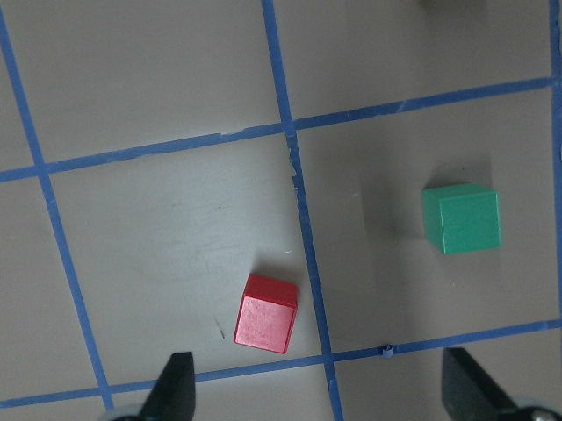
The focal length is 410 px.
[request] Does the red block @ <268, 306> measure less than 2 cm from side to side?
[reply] no
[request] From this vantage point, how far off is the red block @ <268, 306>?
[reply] 359 mm
